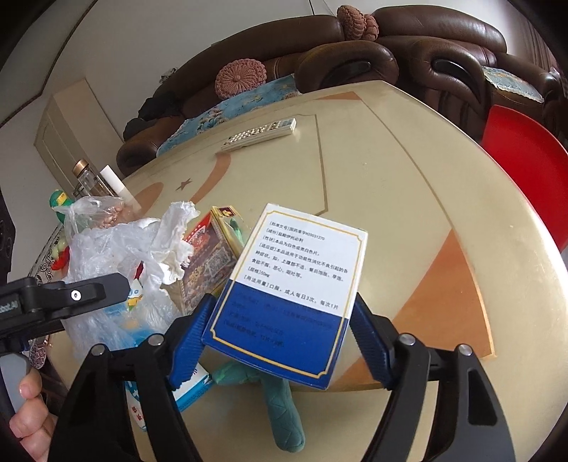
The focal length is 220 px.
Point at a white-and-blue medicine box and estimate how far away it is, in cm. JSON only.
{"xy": [295, 284], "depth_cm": 9.5}
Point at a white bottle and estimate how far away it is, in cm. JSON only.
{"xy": [117, 188], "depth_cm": 63.1}
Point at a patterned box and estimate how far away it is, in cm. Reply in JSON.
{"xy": [209, 259], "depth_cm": 14.7}
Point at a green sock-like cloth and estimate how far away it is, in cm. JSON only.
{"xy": [280, 419], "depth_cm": 8.1}
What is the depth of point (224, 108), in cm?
101.6
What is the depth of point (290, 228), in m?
0.110
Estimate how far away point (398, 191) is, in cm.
17.1
